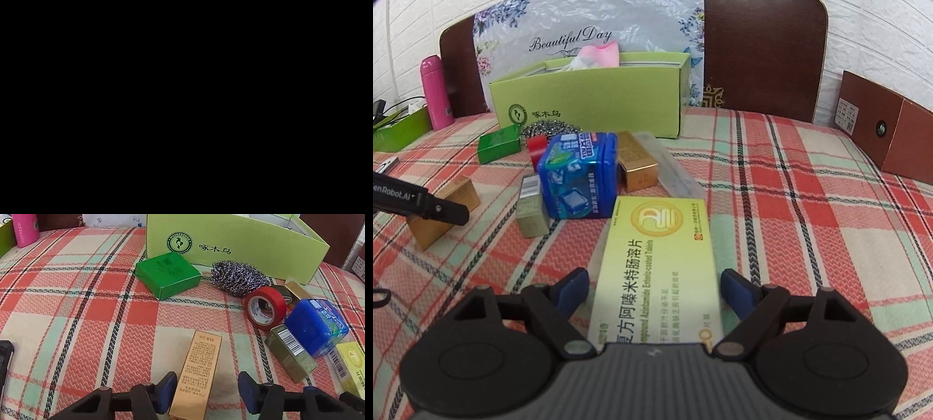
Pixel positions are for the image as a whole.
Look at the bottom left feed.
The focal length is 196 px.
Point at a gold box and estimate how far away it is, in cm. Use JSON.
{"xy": [196, 379], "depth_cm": 13.5}
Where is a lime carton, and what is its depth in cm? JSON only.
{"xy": [236, 238], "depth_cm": 24.7}
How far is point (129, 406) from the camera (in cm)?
8.9
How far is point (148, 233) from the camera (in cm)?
23.4
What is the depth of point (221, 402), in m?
0.159
